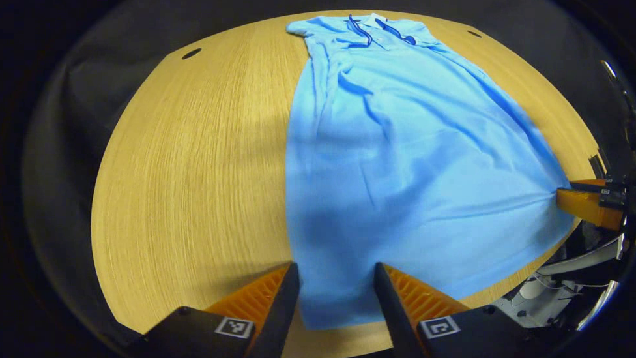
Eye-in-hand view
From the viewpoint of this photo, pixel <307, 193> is 169 millimeters away.
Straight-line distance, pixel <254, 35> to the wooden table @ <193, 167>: 400 millimeters.
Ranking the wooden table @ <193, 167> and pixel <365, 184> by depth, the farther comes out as the wooden table @ <193, 167>.
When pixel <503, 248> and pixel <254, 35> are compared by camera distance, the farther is pixel <254, 35>.
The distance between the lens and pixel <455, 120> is 182 millimeters.
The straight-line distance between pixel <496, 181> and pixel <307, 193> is 184 millimeters.
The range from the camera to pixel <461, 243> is 135 millimeters.
